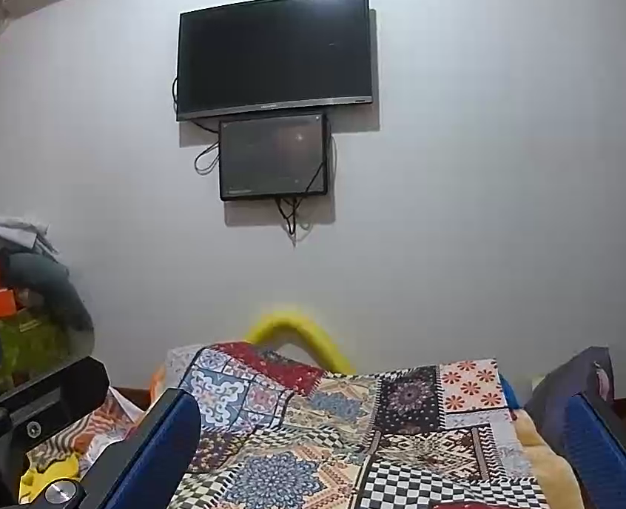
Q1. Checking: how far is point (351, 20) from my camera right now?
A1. 1.47 m

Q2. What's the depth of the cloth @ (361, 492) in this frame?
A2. 0.52 m

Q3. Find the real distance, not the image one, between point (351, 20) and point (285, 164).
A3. 0.57 m

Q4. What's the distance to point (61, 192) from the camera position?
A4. 1.79 m

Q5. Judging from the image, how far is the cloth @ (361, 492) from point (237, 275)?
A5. 1.26 m

